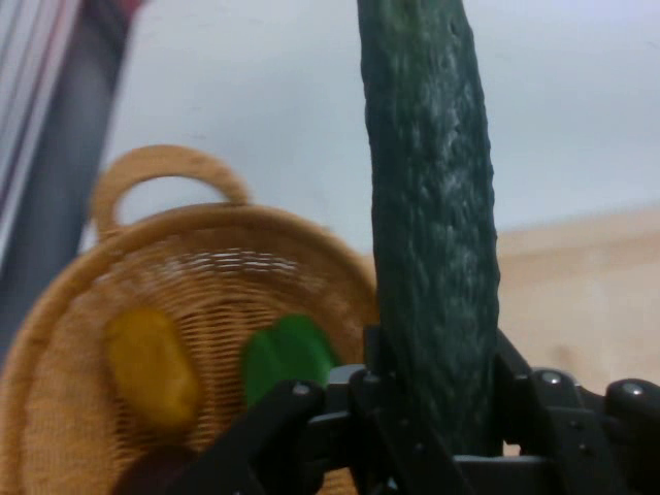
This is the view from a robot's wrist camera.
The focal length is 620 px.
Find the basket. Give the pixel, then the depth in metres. (63, 339), 0.425 m
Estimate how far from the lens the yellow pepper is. about 0.396 m
